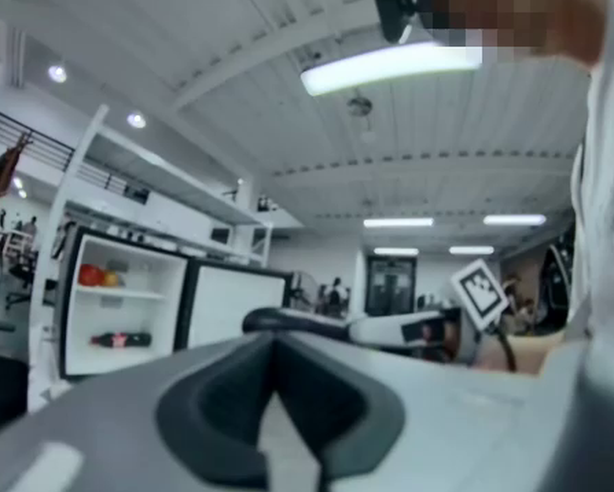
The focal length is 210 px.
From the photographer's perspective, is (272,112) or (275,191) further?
(275,191)

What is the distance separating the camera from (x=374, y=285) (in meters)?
5.932

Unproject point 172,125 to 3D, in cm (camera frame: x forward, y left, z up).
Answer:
(168.8, 139.4, 128.2)

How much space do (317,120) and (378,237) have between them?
13.622 ft

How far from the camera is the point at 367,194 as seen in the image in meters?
3.545

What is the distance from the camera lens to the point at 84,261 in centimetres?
48.3

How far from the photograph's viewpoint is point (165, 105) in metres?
1.431

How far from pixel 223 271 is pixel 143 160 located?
3.322 ft

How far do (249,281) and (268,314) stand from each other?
1.919 feet

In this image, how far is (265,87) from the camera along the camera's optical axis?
1559 mm

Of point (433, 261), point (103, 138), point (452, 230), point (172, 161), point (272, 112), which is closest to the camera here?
point (103, 138)

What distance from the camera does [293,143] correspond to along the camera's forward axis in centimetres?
238.7

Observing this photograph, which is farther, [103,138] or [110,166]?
[110,166]

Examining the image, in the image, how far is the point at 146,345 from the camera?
659mm

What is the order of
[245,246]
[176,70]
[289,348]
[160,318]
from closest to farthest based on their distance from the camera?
1. [289,348]
2. [160,318]
3. [176,70]
4. [245,246]

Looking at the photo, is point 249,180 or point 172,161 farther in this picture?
point 172,161

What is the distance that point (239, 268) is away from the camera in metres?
0.763

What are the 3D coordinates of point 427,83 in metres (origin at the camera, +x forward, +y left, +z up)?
(1.370, -1.079, 1.333)

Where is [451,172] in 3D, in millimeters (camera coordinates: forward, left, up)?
(2339, -1860, 890)

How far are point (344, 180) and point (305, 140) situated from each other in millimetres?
897

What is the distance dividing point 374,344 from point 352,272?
5030 mm

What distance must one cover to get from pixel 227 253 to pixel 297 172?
67.93 inches

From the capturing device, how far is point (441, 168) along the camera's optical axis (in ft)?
7.731
